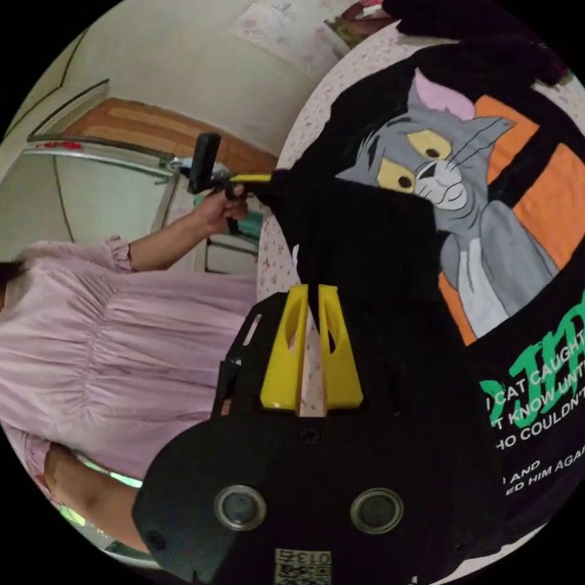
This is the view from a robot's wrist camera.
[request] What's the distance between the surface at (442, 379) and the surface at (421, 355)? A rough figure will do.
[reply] 0.03 metres
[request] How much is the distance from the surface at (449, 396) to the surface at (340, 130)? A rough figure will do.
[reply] 0.40 metres
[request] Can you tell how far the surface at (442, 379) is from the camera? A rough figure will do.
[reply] 0.12 metres
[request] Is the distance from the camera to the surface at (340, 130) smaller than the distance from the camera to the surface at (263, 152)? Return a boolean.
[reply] True
